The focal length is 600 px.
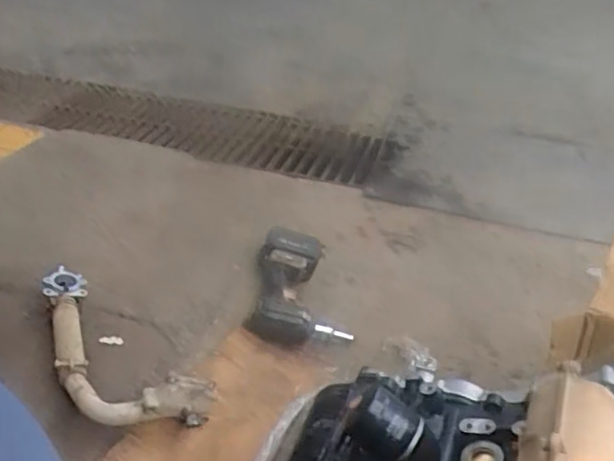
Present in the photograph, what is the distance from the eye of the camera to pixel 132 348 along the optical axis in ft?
3.616

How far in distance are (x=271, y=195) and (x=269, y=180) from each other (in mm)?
130

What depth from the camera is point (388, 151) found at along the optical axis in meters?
1.957

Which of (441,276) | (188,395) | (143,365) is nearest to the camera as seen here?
(188,395)

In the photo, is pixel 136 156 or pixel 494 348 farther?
pixel 136 156

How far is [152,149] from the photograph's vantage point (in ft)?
6.049

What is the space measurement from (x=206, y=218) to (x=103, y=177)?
459 mm

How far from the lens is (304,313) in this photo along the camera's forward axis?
3.817ft

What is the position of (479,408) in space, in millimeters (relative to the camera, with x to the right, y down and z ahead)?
(209, 215, 724)

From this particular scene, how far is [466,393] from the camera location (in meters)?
0.746

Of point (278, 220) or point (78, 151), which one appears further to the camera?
point (78, 151)

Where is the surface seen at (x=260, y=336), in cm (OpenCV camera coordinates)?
(-8.8, 20.2, 113.4)

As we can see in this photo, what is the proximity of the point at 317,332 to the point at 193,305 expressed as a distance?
255mm

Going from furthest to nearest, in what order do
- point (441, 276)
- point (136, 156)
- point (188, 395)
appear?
point (136, 156) → point (441, 276) → point (188, 395)

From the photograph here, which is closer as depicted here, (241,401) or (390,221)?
(241,401)

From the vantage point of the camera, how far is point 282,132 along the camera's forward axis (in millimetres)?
2273

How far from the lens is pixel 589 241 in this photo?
1474 mm

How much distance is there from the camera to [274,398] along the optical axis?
40.09 inches

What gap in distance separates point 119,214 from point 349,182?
0.662 metres

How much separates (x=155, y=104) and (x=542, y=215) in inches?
58.64

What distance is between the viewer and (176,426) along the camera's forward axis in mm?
965

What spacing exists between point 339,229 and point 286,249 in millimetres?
244

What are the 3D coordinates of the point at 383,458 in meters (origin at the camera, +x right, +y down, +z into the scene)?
(0.085, 0.254, 0.666)
